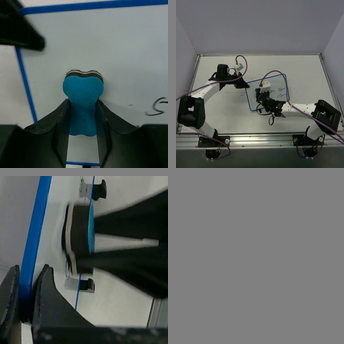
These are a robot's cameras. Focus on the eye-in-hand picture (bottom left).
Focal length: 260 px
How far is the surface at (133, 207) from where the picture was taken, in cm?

20.5 centimeters.

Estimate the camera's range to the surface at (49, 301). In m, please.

0.098 meters.

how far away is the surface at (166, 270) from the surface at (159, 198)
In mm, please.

54 millimeters.

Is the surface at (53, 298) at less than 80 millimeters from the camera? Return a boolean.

False

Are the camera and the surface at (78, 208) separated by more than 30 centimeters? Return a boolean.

False

